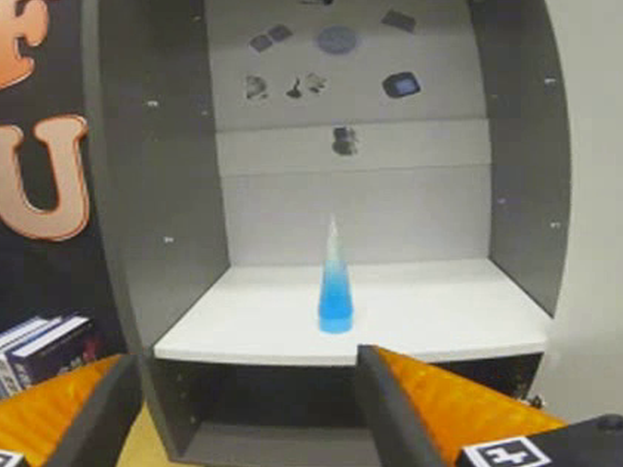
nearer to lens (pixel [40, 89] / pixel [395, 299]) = pixel [395, 299]
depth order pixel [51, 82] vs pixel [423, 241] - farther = pixel [51, 82]
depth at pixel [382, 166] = 664 mm
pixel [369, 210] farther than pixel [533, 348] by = 260 mm
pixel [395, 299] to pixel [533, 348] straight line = 182 mm
